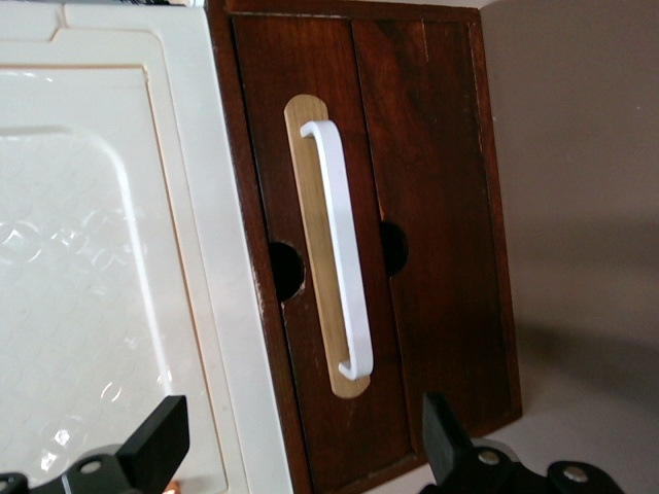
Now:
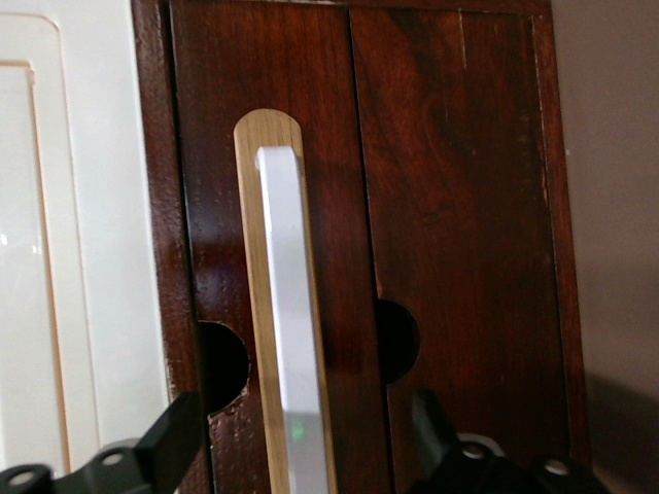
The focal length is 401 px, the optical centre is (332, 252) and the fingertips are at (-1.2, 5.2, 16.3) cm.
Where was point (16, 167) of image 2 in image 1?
[143, 141]
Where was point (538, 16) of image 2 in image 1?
[472, 23]
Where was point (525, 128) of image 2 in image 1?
[467, 102]
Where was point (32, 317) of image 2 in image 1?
[165, 243]
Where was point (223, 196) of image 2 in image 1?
[280, 155]
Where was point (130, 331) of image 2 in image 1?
[228, 250]
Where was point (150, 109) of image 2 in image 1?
[227, 96]
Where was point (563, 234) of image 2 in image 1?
[493, 174]
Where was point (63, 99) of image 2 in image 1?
[168, 91]
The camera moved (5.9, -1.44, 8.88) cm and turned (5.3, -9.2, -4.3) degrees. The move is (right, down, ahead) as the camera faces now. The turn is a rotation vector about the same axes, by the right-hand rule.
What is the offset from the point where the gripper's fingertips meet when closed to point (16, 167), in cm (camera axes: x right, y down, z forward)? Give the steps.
Same point in image 1: (143, 141)
Lens distortion: small
With the camera's turn undone = (143, 141) rotated by (-5.3, 9.2, 4.3) degrees = (226, 175)
Parallax in x = 226 − 16 = 210 px
Pixels from centre = 226 − 332 = -106 px
Depth = (focal length × move right − pixels from centre × move ahead) ÷ parallax = (401 × 5.9 − (-106) × 8.88) ÷ 210 = (2365.9 − (-941.28)) ÷ 210 = 3307.18 ÷ 210 = 15.7 cm
Right of the camera ≈ -12.5 cm
Down from the camera ≈ -3.4 cm
Offset = (right, down, depth) − fingertips = (-12.5, -3.4, 15.7) − (-1.2, 5.2, 16.3) = (-11.3, -8.6, -0.6) cm
Between the fingers? no
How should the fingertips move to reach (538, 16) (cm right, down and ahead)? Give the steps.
Same point in image 1: (472, 23)
Lens distortion: small
With the camera's turn undone = (472, 23) rotated by (-5.3, 9.2, 4.3) degrees = (557, 69)
Parallax in y = 69 − 16 = 53 px
Pixels from centre = 69 − 252 = -183 px
Depth = (focal length × move down − pixels from centre × move ahead) ÷ parallax = (401 × (-1.44) − (-183) × 8.88) ÷ 53 = (-577.44 − (-1625.04)) ÷ 53 = 1047.6 ÷ 53 = 19.8 cm
Right of the camera ≈ 10.3 cm
Down from the camera ≈ -11.8 cm
Offset = (right, down, depth) − fingertips = (10.3, -11.8, 19.8) − (-1.2, 5.2, 16.3) = (11.5, -17.0, 3.5) cm
Between the fingers? no
